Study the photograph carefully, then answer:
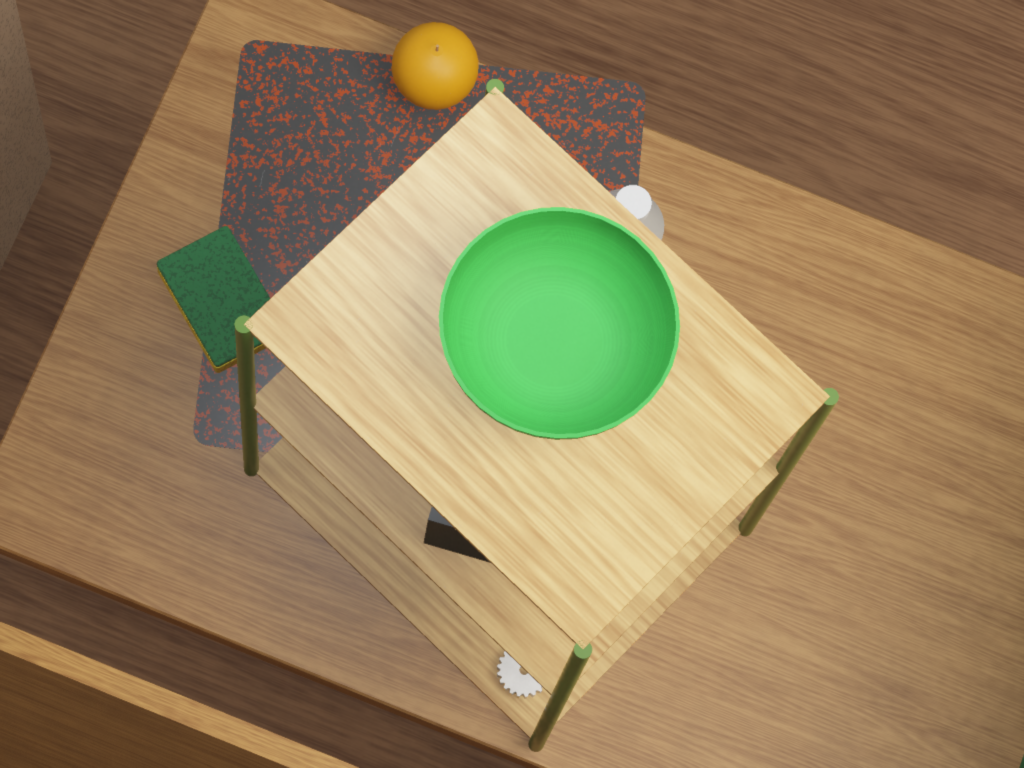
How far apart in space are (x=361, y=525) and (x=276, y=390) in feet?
0.749

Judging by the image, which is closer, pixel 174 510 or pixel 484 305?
pixel 484 305

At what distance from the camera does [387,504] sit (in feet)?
7.579

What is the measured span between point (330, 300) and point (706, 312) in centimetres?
27.8

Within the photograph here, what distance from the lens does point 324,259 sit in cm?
214.5

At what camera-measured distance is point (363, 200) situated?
2.605 m

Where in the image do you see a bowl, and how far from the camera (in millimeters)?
(559, 323), 2140 millimeters

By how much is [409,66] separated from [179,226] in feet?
0.816

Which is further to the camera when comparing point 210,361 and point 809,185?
point 809,185

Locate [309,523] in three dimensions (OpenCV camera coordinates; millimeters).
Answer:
(-175, 120, 2514)

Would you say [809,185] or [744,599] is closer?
[744,599]

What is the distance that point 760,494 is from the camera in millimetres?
2421

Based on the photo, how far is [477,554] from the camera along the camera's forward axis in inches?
90.07

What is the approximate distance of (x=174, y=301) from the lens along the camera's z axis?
2.563 metres

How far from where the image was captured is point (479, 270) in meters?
2.126

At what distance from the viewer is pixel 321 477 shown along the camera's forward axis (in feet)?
8.287

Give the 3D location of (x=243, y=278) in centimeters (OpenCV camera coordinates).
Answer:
(-23.5, -9.2, 255.0)

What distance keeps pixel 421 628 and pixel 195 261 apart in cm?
37.9
